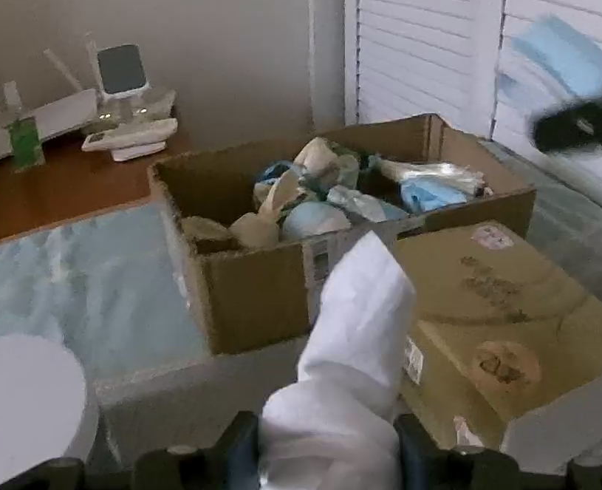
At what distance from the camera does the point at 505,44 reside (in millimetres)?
541

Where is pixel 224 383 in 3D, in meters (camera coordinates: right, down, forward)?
(-0.042, 0.075, 0.293)

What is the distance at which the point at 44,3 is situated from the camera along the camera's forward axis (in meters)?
0.797

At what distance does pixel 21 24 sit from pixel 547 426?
0.945m

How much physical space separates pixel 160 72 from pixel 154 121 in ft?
0.747

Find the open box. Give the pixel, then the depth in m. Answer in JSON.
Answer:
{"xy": [253, 279], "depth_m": 0.286}

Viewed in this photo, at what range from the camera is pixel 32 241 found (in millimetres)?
435

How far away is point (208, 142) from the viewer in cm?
103.8

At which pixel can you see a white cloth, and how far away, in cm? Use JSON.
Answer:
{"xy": [349, 383], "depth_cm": 13.7}

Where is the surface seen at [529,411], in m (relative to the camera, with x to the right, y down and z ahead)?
(0.086, 0.062, 0.189)

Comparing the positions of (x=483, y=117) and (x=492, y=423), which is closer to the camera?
(x=492, y=423)

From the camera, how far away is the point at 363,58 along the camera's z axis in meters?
0.957

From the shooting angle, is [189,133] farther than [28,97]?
Yes

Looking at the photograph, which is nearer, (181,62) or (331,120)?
(181,62)

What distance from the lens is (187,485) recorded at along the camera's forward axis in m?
0.095

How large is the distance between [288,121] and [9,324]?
81.3 cm

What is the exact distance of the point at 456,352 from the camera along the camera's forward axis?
8.60 inches

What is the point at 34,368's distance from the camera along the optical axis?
20.9 centimetres

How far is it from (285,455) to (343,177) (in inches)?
11.53
